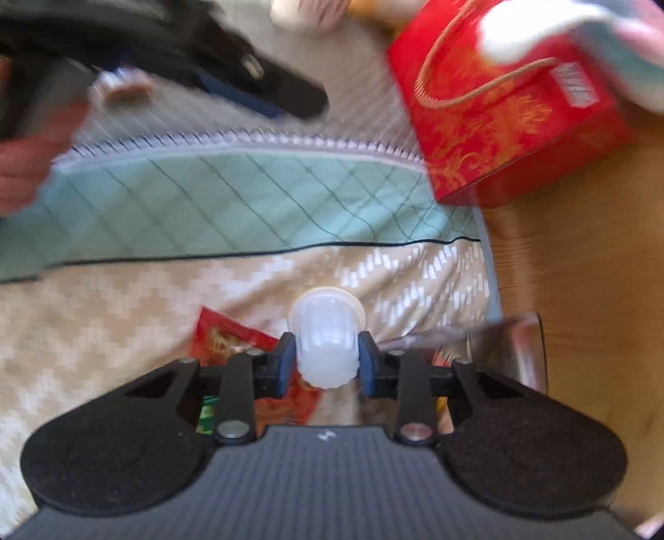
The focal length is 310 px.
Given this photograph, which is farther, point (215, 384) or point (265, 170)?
point (265, 170)

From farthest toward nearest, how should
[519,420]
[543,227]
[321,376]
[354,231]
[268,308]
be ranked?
[543,227] > [354,231] > [268,308] > [321,376] > [519,420]

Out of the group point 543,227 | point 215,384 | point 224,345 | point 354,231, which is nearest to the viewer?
point 215,384

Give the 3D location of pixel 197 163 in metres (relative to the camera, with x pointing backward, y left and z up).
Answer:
(-0.167, 0.077, 0.063)

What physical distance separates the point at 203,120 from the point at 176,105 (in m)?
0.026

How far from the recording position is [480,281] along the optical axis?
0.788ft

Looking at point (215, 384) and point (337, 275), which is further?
point (337, 275)

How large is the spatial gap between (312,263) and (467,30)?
10.20 inches

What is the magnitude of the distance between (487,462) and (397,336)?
15.5 centimetres

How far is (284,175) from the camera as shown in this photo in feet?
0.629

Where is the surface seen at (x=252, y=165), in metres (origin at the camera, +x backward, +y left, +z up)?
(-0.184, 0.047, 0.065)

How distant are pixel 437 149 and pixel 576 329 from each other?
0.802 feet

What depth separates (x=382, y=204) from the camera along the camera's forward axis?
0.216m

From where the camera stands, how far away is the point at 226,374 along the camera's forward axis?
80mm

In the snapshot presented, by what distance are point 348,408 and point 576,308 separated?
0.271 meters

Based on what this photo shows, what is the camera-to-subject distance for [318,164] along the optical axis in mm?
203

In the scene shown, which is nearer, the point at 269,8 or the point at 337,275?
the point at 337,275

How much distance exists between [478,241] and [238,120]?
218 mm

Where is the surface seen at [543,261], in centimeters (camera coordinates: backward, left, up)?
(-28.2, -24.2, 0.8)

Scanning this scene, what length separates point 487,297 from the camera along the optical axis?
239 millimetres

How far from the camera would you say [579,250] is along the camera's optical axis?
0.243 meters

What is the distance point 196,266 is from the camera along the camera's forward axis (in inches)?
6.35

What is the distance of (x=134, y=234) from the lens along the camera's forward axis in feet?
0.490
